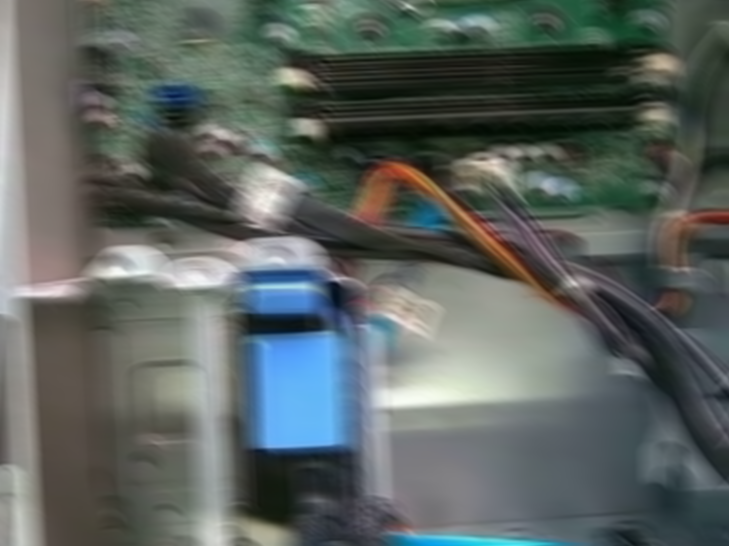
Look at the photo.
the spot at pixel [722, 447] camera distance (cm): 21.3
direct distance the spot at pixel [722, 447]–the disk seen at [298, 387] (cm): 12.9
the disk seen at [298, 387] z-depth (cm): 16.2
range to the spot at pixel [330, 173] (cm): 29.9
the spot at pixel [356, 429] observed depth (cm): 17.4
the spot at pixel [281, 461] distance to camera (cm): 16.5
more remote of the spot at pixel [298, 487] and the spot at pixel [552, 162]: spot at pixel [552, 162]
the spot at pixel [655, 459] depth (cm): 27.5
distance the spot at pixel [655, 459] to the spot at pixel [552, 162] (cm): 12.4
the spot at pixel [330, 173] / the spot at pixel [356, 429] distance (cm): 14.9
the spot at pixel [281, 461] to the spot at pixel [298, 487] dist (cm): 0.7
